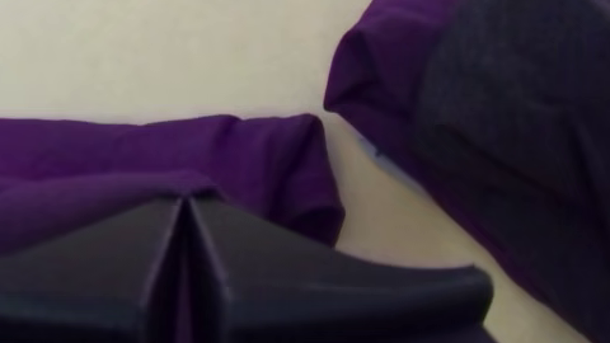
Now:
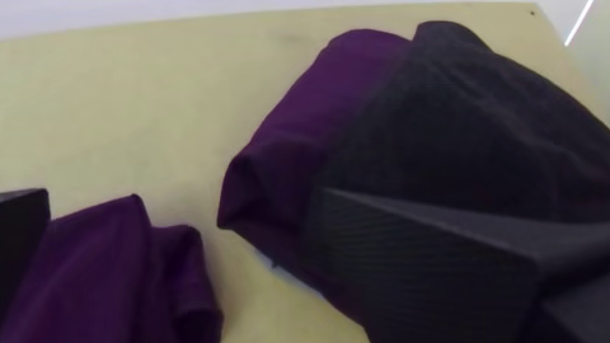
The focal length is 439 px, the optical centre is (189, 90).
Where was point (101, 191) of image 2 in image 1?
[201, 77]
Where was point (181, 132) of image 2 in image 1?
[282, 16]
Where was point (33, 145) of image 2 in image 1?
[128, 31]
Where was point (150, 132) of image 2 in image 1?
[251, 16]
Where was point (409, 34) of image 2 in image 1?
out of view
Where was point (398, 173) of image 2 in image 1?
[513, 58]
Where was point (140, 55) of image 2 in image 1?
out of view
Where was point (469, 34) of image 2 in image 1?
out of view
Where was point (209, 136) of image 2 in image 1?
[311, 20]
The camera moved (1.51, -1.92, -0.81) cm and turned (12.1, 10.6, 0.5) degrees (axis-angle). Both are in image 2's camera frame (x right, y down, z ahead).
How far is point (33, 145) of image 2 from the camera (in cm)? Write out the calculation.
In image 1: (128, 31)
Lens distortion: too large to triangulate
Estimated depth ≈ 33.6 cm
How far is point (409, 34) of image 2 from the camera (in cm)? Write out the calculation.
In image 1: out of view, so can't triangulate
Estimated depth ≈ 36.9 cm
